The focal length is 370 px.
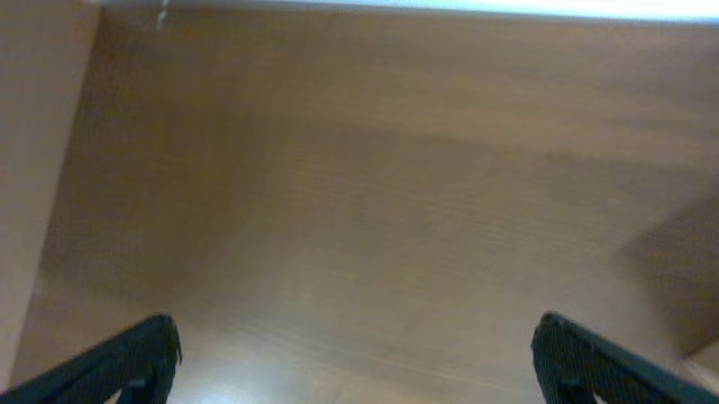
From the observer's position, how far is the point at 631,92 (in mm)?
365

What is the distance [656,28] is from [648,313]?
28.5 centimetres

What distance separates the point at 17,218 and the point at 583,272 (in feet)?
2.248

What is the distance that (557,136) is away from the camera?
1.235ft

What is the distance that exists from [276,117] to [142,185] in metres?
0.209

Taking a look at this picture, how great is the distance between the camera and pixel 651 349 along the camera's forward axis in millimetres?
336

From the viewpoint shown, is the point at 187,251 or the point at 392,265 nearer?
the point at 392,265

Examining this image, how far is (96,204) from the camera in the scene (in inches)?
19.62

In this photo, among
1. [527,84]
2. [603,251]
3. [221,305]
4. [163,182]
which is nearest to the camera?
[603,251]

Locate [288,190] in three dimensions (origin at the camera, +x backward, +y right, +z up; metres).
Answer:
(-0.436, -0.087, 0.015)

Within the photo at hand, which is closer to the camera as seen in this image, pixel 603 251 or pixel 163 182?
pixel 603 251

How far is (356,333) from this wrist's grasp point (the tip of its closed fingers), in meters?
0.322

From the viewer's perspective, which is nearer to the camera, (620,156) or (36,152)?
(620,156)

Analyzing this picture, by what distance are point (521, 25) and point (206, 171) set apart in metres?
0.411

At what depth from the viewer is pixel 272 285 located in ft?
1.399

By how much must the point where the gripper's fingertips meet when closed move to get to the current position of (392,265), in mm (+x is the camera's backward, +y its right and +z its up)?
(-303, 35, -34)

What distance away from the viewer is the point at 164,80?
1.635ft

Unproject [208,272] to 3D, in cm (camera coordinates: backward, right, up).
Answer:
(-44.7, -18.8, -8.5)

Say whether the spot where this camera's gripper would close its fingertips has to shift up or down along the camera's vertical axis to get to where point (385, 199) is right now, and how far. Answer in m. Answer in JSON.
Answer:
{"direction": "up", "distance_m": 0.038}

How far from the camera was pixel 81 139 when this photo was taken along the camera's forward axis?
51.9 cm

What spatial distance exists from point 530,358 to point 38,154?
25.84 inches

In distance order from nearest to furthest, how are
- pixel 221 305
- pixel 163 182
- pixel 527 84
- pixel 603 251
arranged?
pixel 603 251, pixel 527 84, pixel 221 305, pixel 163 182

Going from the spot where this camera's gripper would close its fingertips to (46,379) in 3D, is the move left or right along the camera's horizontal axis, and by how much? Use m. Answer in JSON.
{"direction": "left", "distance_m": 0.052}

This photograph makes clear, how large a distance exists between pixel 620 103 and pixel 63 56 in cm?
70.0

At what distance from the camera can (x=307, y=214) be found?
0.427 metres

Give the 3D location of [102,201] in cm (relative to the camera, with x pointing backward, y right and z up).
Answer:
(-49.7, -35.5, 0.2)

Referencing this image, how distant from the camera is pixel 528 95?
0.387m
